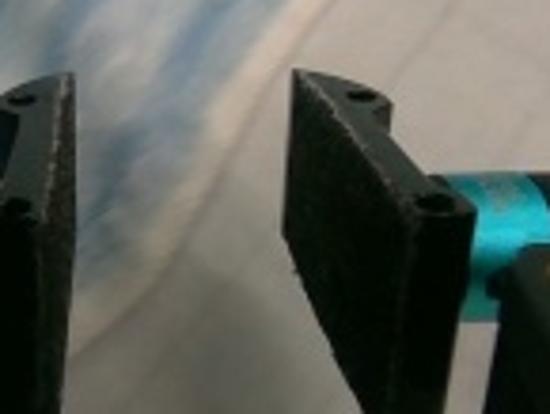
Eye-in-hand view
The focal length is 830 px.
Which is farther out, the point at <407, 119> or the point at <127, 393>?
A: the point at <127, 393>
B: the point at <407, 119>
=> B: the point at <407, 119>
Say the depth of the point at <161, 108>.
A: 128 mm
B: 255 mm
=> A: 128 mm
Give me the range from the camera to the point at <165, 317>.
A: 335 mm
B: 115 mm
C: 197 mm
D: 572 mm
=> B: 115 mm
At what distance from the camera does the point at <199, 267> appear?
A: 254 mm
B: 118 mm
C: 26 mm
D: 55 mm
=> B: 118 mm
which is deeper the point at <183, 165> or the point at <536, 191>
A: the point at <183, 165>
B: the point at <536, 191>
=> A: the point at <183, 165>
